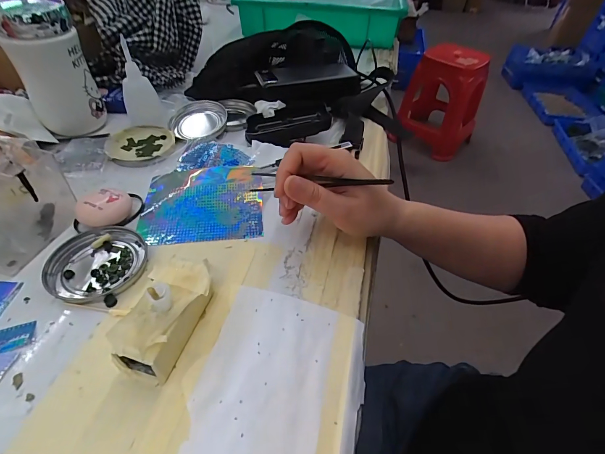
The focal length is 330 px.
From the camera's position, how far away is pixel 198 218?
33.6 centimetres

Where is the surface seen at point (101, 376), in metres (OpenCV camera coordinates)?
(-0.138, 0.102, 0.226)

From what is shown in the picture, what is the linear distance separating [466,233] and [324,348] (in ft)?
0.65

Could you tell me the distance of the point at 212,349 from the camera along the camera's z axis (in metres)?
0.24

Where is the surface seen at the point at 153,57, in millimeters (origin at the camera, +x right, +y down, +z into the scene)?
(-229, -260, 504)

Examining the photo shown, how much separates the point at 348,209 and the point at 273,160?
15.1 centimetres

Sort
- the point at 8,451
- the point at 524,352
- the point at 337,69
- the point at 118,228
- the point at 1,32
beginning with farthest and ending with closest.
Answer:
1. the point at 524,352
2. the point at 337,69
3. the point at 1,32
4. the point at 118,228
5. the point at 8,451

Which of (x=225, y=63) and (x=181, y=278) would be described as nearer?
(x=181, y=278)

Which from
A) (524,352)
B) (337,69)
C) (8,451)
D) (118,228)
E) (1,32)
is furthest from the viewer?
(524,352)

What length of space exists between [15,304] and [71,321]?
0.167 ft

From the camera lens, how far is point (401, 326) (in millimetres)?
1117

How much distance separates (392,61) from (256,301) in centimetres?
60.9

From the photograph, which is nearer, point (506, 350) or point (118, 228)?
point (118, 228)

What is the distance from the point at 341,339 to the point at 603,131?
98.31 inches

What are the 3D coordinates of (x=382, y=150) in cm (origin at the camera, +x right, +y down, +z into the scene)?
(10.7, -10.2, 43.7)

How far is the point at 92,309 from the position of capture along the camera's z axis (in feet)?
0.85

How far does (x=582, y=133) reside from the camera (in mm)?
1938

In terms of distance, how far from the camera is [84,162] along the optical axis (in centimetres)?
37.9

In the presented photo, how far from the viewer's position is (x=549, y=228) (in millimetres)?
362

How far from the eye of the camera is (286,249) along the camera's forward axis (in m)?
0.31

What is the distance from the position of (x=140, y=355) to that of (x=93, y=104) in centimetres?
36.0

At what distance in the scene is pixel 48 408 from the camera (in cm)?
21.1

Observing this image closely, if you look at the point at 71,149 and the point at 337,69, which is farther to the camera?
the point at 337,69
